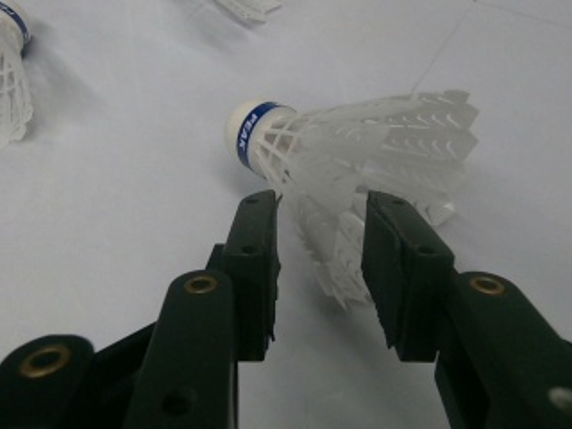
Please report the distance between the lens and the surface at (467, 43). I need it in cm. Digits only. 16.7
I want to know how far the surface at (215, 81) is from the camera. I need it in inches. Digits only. 6.9
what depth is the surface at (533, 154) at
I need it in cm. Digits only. 13.9
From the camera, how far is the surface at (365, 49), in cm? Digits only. 17.3
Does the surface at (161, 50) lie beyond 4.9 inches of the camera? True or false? True
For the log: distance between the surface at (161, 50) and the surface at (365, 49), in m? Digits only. 0.098
